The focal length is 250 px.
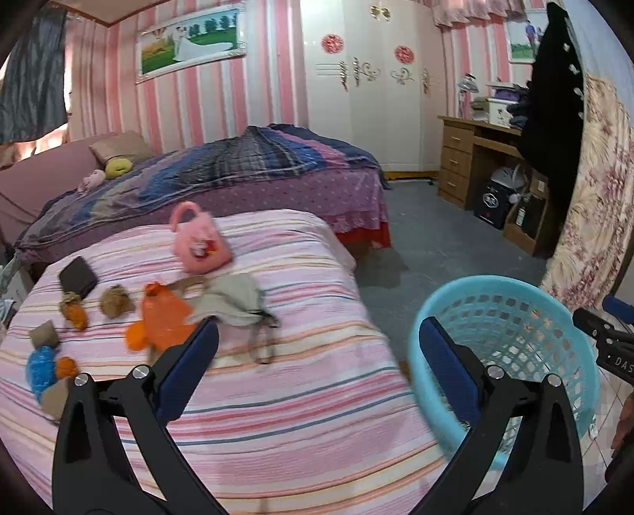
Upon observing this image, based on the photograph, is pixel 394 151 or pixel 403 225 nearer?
pixel 403 225

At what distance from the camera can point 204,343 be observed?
0.093m

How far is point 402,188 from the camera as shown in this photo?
2.196 metres

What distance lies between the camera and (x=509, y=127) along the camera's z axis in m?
1.245

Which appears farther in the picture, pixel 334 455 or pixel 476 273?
pixel 476 273

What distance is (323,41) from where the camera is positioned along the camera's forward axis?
1580 millimetres

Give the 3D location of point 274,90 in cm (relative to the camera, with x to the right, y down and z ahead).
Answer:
(-47.2, -184.8, 224.5)

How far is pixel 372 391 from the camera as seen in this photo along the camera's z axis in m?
0.174

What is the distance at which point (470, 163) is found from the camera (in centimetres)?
152.2

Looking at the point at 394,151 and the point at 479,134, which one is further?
the point at 394,151

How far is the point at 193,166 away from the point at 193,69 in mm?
2050

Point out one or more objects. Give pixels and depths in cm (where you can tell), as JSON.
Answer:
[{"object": "blue crumpled wrapper", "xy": [39, 369]}, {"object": "smaller orange scrap", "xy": [74, 313]}, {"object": "grey cloth pouch", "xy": [233, 298], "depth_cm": 23.9}, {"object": "pink mug", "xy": [197, 241], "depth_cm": 29.5}, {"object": "striped bedspread", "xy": [277, 397], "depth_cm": 17.5}, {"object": "brown crumpled wad", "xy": [114, 303], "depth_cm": 23.8}]

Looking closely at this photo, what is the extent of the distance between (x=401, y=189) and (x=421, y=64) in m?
1.439

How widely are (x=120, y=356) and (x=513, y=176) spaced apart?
6.667 ft

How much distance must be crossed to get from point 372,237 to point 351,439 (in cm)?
94.2

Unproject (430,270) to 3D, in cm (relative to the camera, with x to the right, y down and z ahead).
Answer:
(55.6, 6.4, 111.7)

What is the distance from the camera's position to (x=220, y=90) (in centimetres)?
210.0

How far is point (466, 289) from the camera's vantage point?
268mm
